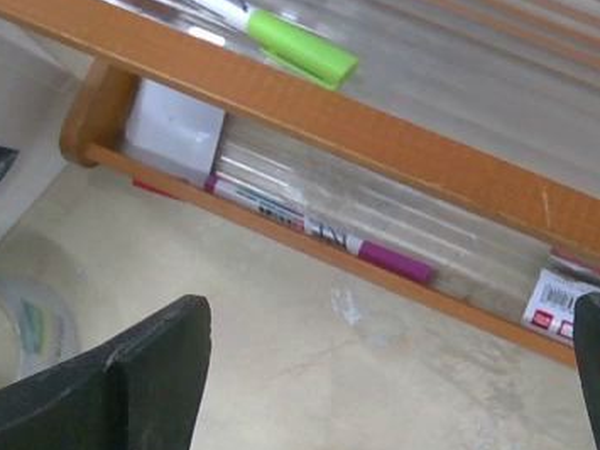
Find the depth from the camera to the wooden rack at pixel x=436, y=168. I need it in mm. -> about 228 millimetres
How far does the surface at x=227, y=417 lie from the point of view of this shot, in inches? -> about 16 inches
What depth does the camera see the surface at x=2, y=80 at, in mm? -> about 370 millimetres
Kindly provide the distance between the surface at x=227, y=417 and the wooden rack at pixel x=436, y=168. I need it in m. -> about 0.23 metres
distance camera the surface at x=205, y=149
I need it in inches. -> about 16 inches
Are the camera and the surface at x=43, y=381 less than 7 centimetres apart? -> no
